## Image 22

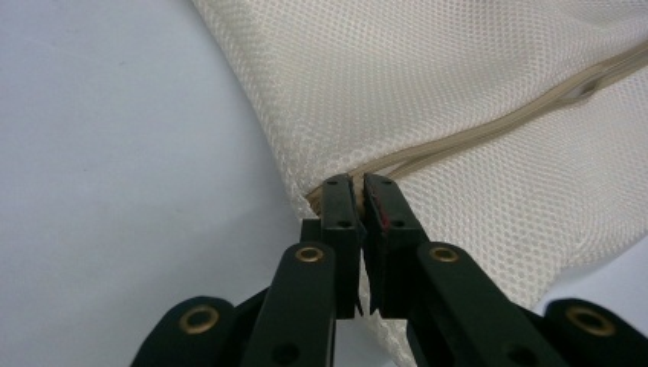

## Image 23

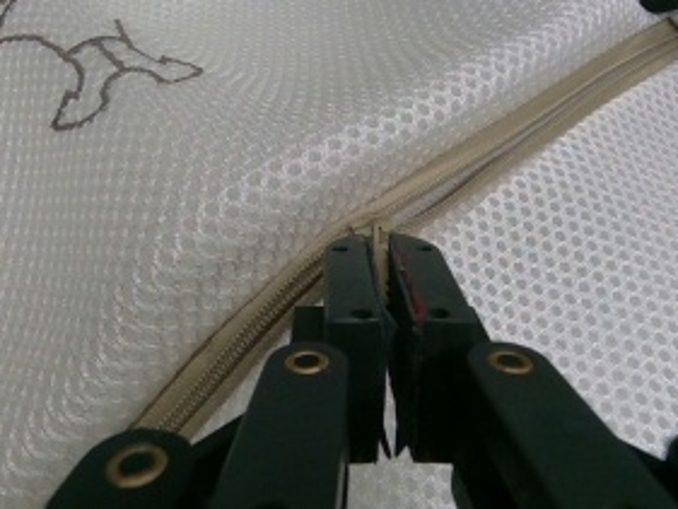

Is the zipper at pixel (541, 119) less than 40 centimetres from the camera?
Yes.
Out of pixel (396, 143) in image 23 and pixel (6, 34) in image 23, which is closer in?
Out of pixel (396, 143) in image 23 and pixel (6, 34) in image 23, closest to the camera is pixel (396, 143) in image 23.
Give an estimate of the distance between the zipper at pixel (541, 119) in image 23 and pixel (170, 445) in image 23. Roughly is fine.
The direct distance between the zipper at pixel (541, 119) in image 23 and pixel (170, 445) in image 23 works out to 14 centimetres.
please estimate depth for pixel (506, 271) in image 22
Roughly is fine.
The estimated depth of pixel (506, 271) in image 22 from the camera is 15 centimetres.
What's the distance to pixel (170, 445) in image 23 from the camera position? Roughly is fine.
The range from the camera to pixel (170, 445) in image 23 is 6 centimetres.
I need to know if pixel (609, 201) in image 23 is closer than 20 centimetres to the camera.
Yes.
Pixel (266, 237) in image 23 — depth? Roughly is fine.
The estimated depth of pixel (266, 237) in image 23 from the camera is 11 centimetres.
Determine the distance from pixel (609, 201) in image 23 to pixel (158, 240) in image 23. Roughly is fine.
The distance from pixel (609, 201) in image 23 to pixel (158, 240) in image 23 is 13 centimetres.
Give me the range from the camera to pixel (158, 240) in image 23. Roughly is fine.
Pixel (158, 240) in image 23 is at a depth of 11 centimetres.
